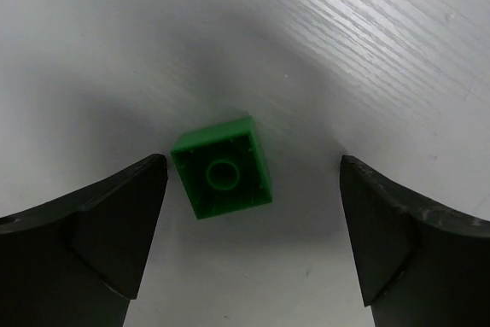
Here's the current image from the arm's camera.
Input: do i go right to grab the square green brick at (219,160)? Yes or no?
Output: no
